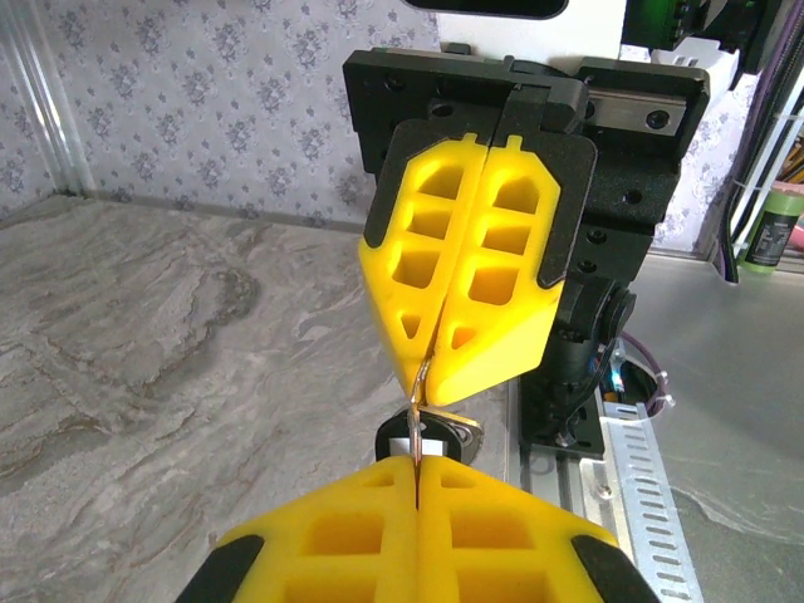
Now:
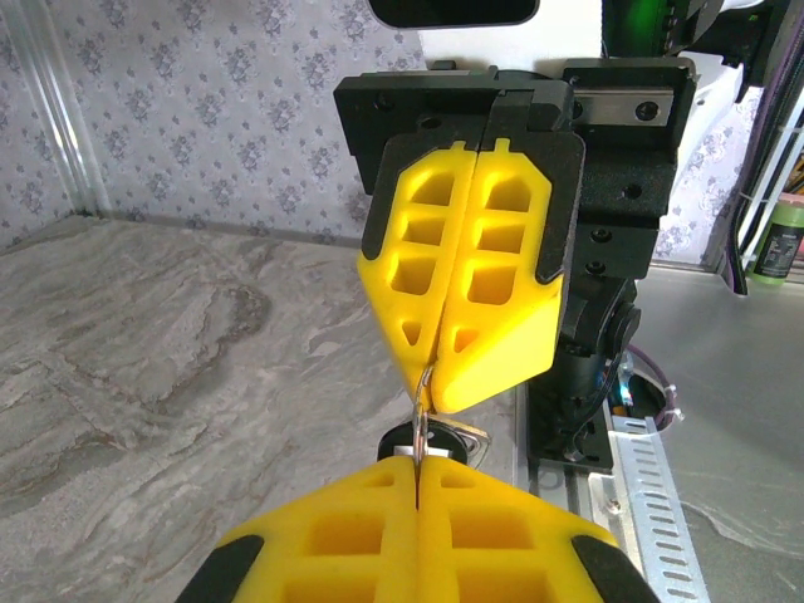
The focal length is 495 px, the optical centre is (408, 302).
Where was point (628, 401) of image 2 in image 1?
[620, 387]
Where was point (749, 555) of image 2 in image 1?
[737, 539]
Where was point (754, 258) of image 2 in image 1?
[746, 246]
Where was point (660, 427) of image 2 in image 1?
[650, 413]
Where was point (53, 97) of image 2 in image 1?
[33, 71]
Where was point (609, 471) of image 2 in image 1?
[601, 457]
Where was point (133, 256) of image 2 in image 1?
[119, 238]
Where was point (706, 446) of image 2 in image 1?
[696, 432]
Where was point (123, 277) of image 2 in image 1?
[108, 258]
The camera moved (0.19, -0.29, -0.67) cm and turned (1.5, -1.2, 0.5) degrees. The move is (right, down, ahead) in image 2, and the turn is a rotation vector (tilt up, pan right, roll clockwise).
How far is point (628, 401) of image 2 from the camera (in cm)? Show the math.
In image 1: (620, 387)
Lens distortion: small
Without the rotation = (620, 387) rotated by (-1.5, 1.2, -0.5) degrees = (634, 399)
Disparity in x = 634 − 628 = 6 px, too small to triangulate
Estimated depth ≈ 48.5 cm
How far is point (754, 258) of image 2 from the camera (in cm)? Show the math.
In image 1: (746, 246)
Lens distortion: small
Without the rotation = (746, 246) rotated by (-1.5, 1.2, -0.5) degrees = (760, 255)
Disparity in x = 760 − 754 = 6 px, too small to triangulate
Estimated depth ≈ 66.4 cm
